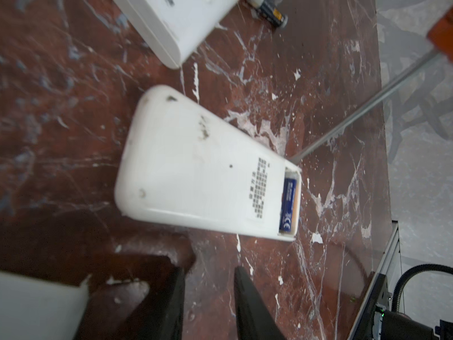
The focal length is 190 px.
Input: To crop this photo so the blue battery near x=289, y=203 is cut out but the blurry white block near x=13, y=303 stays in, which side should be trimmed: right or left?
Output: Right
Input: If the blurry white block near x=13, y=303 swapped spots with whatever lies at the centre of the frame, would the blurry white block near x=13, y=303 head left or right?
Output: Right
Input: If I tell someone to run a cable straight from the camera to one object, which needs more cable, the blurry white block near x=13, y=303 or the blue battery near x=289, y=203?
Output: The blue battery
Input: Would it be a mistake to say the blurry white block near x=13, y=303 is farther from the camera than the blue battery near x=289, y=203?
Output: Yes
